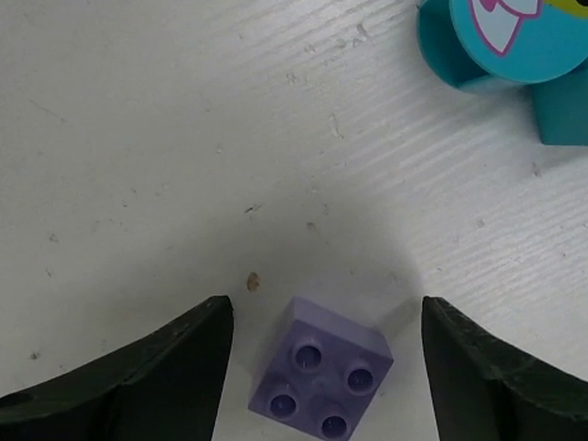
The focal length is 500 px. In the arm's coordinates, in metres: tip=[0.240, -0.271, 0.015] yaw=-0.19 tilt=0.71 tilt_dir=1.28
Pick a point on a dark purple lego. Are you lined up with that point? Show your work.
Dark purple lego: pixel (326, 372)
Going straight down, the gripper lands at: (323, 307)
Error right in the picture ≈ 0.000 m
Error up in the picture ≈ -0.015 m
Picture right, in the arm's axes = (cos(yaw), sin(yaw)) = (cos(-0.19), sin(-0.19)) = (0.982, -0.189)
Picture up, in the arm's axes = (-sin(yaw), cos(yaw)) = (0.189, 0.982)
Move = error right × picture right + error up × picture up = 0.000 × (0.982, -0.189) + (-0.015) × (0.189, 0.982) = (-0.003, -0.015) m
New position = tip + move = (0.240, -0.271) + (-0.003, -0.015) = (0.237, -0.286) m
Length of the move = √((-0.003)² + (-0.015)²) = 0.015 m
Lined up (within 0.02 m)? 0.015 < 0.02, so yes
